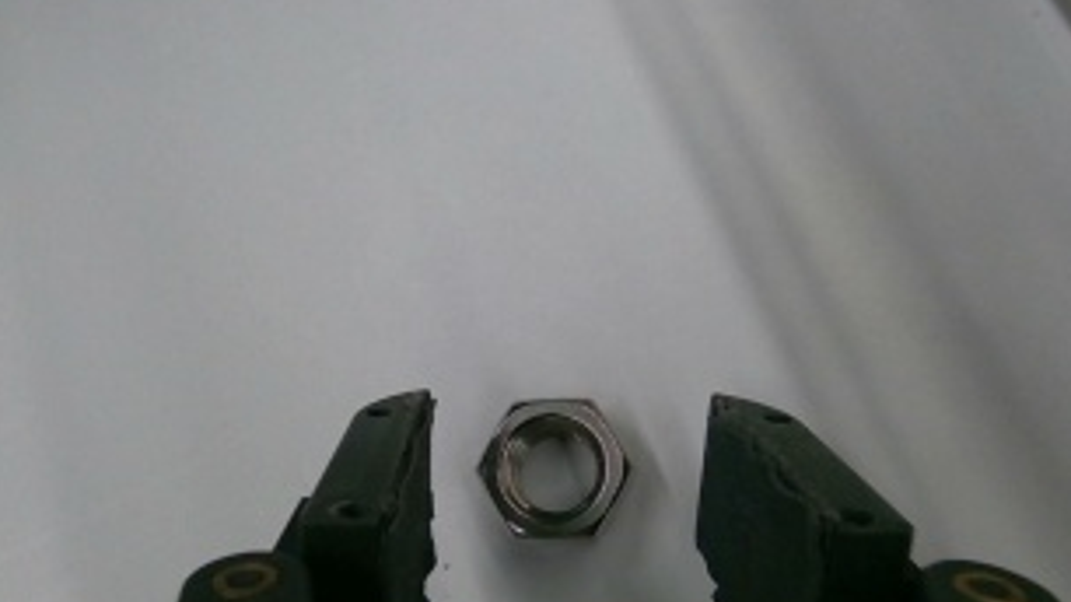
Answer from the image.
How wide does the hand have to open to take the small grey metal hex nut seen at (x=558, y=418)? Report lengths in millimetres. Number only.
24

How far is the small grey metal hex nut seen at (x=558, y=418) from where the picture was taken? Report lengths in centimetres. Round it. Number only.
12

